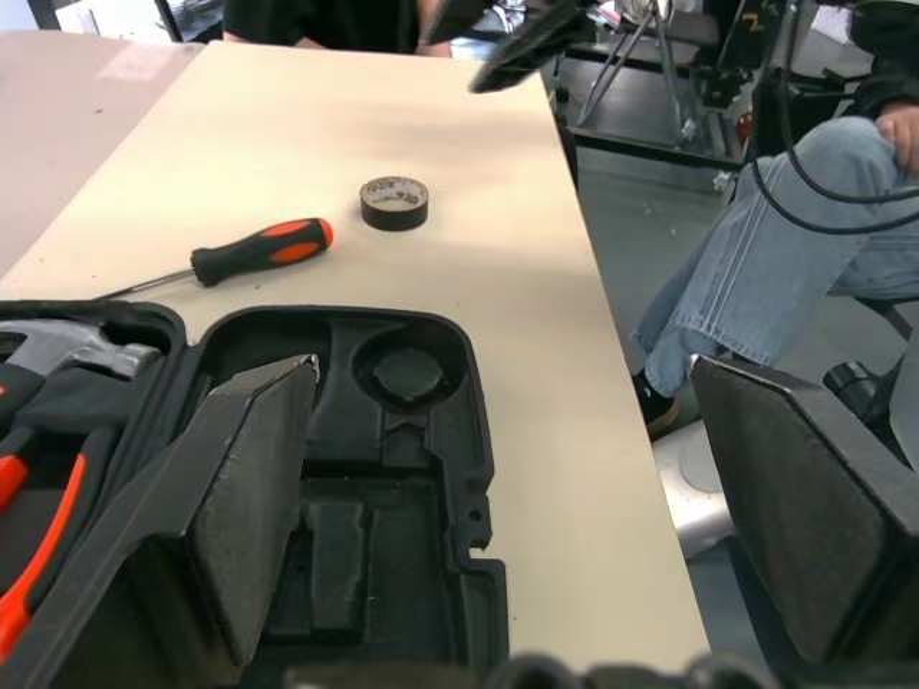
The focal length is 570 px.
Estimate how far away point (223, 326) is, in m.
0.292
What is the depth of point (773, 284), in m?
0.852
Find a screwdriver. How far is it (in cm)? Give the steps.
Location: (282, 244)
Endpoints: (130, 285), (331, 231)
Size in the image = sqrt((331 - 130)**2 + (285 - 231)**2) = 208 px
True size ~ 13.0 cm
Depth = focal length * true size / size in the image = 570 * 13.0 / 208 = 35.6 cm
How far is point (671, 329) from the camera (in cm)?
97.9
